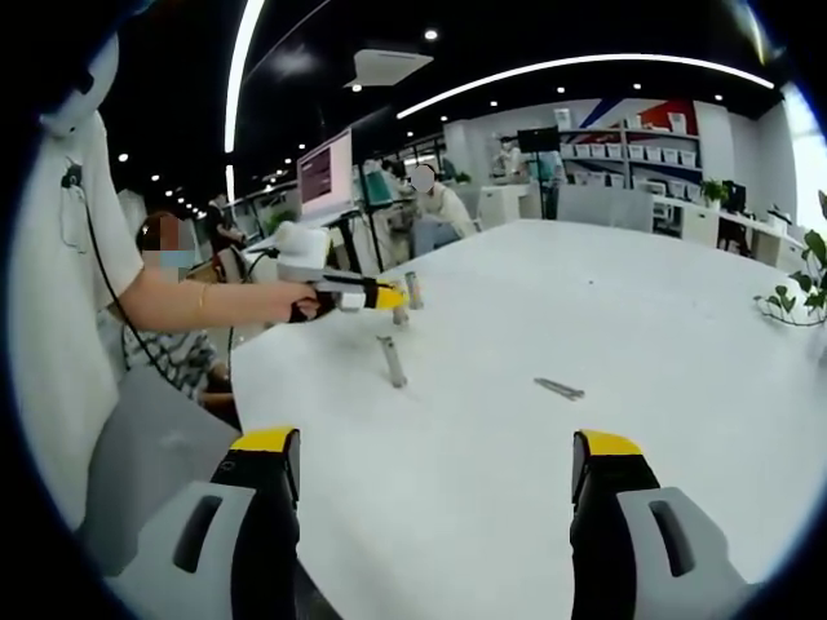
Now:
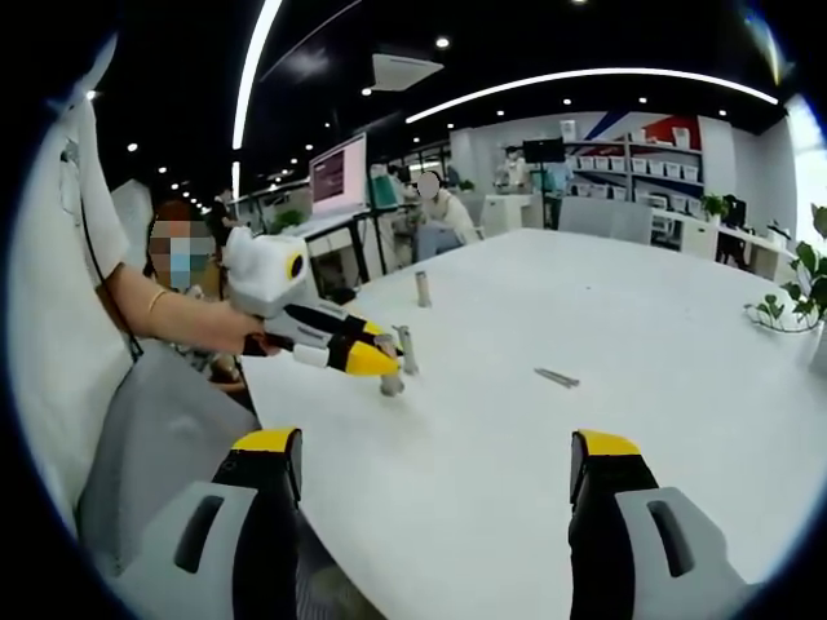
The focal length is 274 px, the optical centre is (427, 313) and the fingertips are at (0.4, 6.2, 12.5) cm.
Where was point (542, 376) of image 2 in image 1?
[543, 387]
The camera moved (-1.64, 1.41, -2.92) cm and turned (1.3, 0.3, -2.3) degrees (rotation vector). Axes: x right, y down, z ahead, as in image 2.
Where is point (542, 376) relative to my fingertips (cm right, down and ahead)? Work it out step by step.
Match in image 1: (543, 387)
Lens distortion: small
Corrected for the turn = (543, 387) rotated by (-1.3, -0.3, 2.3) degrees = (539, 398)
Shift in y = 398 - 376 = 22 px
Pixels from centre = 398 - 313 = 85 px
Depth = (focal length × move down - pixels from centre × move ahead) / shift = (274 × 1.41 - 85 × (-2.92)) / 22 = (386.34 - (-248.2)) / 22 = 634.54 / 22 = 28.8 cm
Right of the camera ≈ 13.2 cm
Down from the camera ≈ 7.3 cm
Offset = (right, down, depth) - fingertips = (13.2, 7.3, 28.8) - (0.4, 6.2, 12.5) = (12.8, 1.1, 16.3) cm
Would closing now pinch that exact spot? no
